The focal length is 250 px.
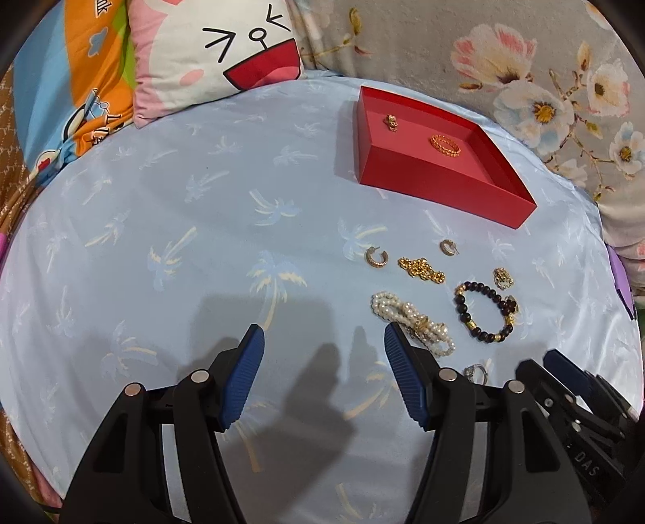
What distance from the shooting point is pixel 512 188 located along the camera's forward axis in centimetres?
27.7

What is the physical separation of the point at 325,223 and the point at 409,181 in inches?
4.22

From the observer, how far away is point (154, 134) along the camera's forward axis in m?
0.272

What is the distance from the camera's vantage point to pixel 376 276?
187 mm

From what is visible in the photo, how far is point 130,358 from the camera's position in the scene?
119 mm

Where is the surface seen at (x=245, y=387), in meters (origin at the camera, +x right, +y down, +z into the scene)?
(-0.030, 0.049, 0.084)

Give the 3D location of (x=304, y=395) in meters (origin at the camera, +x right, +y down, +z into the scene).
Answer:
(-0.011, 0.079, 0.131)

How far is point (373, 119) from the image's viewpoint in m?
0.363

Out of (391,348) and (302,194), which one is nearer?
(391,348)

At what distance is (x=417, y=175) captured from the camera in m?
0.231

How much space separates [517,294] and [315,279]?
0.701 feet

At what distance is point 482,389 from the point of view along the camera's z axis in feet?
0.219

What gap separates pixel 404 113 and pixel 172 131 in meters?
0.388

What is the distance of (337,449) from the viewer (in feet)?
0.374

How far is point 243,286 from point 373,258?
103 mm

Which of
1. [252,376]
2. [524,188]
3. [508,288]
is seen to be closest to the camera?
[252,376]

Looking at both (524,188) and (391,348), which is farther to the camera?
(524,188)
